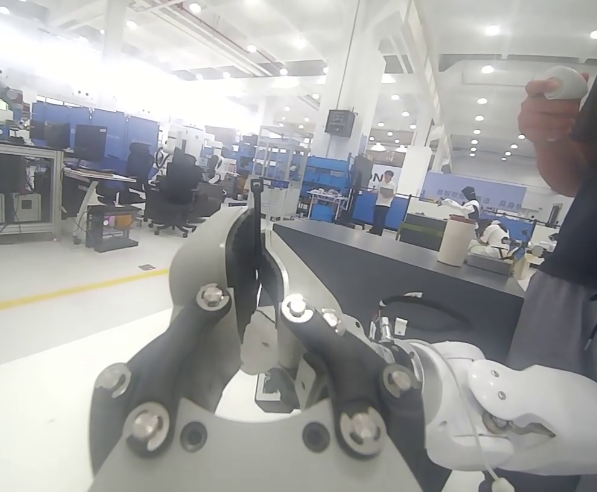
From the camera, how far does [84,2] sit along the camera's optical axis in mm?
5160

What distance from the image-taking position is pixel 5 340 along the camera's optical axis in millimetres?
1315

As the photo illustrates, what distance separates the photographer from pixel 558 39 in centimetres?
492.7

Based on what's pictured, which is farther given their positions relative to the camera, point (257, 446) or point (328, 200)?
point (328, 200)

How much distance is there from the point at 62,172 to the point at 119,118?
136.9 cm

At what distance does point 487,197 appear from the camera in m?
7.017

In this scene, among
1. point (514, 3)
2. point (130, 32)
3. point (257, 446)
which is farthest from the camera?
point (130, 32)

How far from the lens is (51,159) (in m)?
2.562

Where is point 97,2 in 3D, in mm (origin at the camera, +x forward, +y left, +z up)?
(5141, 4179, 5171)

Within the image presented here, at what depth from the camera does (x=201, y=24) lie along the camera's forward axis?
19.533ft

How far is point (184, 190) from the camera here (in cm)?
370.4

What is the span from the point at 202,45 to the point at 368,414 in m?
8.349

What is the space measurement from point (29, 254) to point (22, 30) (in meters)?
6.277

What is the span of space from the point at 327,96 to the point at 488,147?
500.8cm

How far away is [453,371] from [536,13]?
263.63 inches

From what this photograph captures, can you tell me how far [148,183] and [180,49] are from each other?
5146 millimetres

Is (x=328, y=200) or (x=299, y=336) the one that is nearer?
(x=299, y=336)

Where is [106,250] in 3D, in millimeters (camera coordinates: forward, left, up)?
(2772, 2003, -49)

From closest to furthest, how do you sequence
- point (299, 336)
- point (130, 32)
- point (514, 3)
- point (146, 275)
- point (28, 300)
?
point (299, 336) → point (28, 300) → point (146, 275) → point (514, 3) → point (130, 32)

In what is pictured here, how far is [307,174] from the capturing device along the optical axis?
533.0 cm

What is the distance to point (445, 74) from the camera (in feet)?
21.163

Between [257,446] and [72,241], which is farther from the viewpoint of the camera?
[72,241]

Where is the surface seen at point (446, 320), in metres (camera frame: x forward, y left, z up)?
(0.881, -0.422, -0.212)
